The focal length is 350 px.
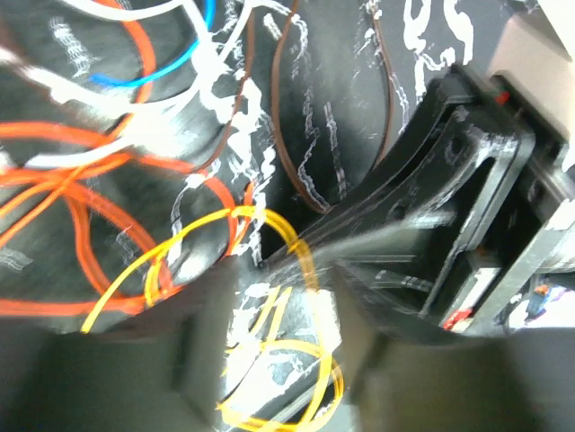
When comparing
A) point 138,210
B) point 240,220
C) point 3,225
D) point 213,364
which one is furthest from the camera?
point 240,220

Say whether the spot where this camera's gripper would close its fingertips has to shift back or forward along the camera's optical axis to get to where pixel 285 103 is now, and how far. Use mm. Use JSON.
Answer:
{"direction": "forward", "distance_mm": 21}

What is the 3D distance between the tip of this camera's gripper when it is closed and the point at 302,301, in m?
0.07

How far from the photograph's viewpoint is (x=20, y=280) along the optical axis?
12.9cm

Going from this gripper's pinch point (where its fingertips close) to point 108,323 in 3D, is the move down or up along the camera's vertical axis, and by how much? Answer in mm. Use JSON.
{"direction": "down", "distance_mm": 26}

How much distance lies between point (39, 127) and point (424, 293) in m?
0.17

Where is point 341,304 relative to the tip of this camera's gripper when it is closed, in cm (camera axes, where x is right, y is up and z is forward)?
(2.1, -1.1, -2.4)

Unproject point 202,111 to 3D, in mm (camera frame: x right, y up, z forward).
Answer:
(-37, 46, 150)

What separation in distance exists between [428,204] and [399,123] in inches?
4.36

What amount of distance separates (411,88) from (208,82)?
0.13 meters

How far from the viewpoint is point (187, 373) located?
72mm

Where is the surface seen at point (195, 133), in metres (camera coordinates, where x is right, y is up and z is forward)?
(-0.040, 0.037, 0.150)

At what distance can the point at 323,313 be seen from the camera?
22.6 centimetres

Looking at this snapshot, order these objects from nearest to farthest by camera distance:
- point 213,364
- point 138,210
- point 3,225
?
1. point 213,364
2. point 3,225
3. point 138,210

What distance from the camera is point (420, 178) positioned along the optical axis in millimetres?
130

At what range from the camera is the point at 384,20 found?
0.19 meters

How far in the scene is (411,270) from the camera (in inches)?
6.27

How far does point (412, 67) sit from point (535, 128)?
117 millimetres

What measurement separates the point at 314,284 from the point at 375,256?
43mm

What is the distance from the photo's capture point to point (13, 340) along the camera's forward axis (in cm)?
3.2

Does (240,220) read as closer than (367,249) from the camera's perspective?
No

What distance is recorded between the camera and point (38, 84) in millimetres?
117

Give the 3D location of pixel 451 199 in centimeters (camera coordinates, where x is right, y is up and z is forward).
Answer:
(6.0, 0.7, 12.8)

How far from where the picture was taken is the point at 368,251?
0.15 metres

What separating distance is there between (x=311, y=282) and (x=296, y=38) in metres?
0.12

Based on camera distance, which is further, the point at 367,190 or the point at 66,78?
the point at 367,190

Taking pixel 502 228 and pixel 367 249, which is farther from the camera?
pixel 367 249
